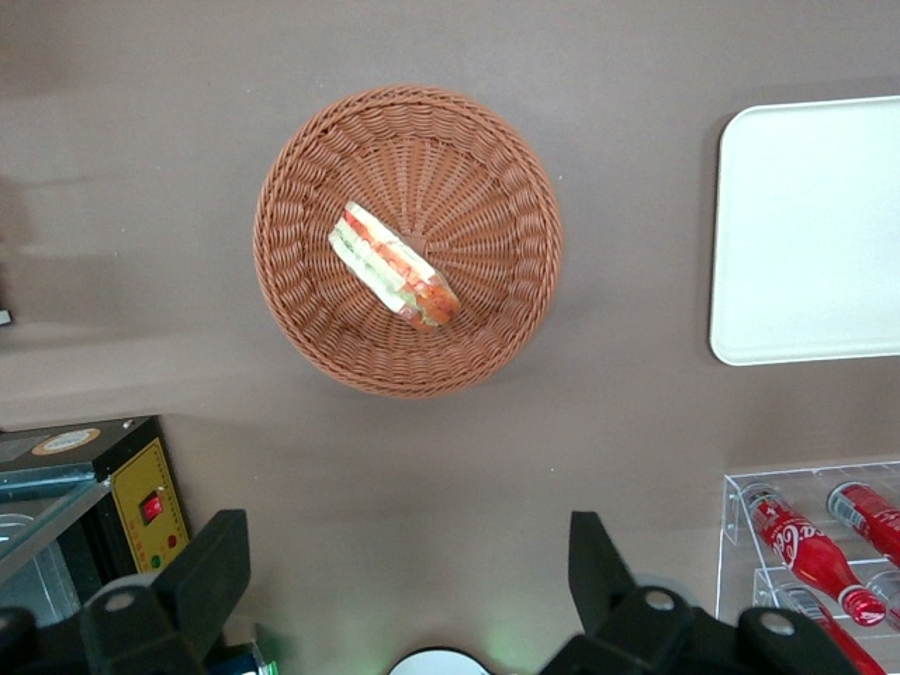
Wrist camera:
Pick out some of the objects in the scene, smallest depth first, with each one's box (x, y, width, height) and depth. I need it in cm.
- wrapped sandwich: [329, 201, 131, 131], 45.1 cm
- black and yellow machine: [0, 416, 188, 208], 48.9 cm
- clear plastic bin: [0, 513, 80, 114], 52.4 cm
- red soda bottle: [742, 484, 144, 142], 53.2 cm
- brown wicker basket: [255, 86, 306, 312], 54.0 cm
- white tray: [710, 96, 190, 270], 57.3 cm
- red soda bottle: [827, 482, 73, 83], 61.2 cm
- clear plastic bin: [717, 461, 183, 213], 67.5 cm

